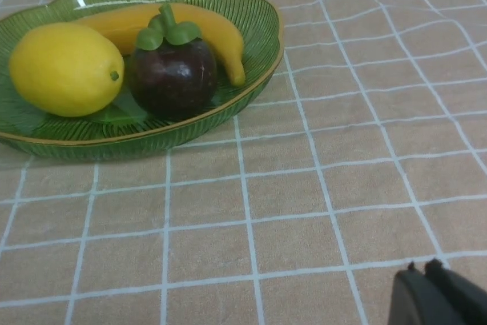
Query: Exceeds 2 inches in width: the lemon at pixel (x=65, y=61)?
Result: Yes
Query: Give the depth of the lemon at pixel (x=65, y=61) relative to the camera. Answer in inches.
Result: 13 inches
